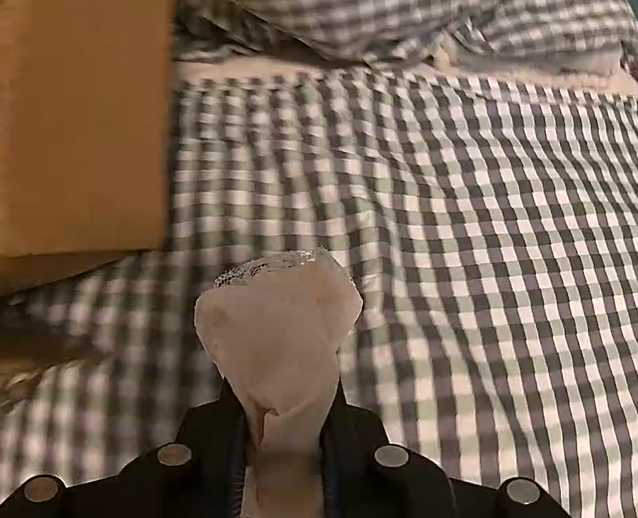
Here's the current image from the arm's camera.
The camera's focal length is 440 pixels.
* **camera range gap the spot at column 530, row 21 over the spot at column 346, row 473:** 23.0 cm
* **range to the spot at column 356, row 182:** 26.2 cm
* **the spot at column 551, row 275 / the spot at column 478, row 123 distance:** 12.6 cm
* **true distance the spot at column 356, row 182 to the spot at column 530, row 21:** 22.7 cm
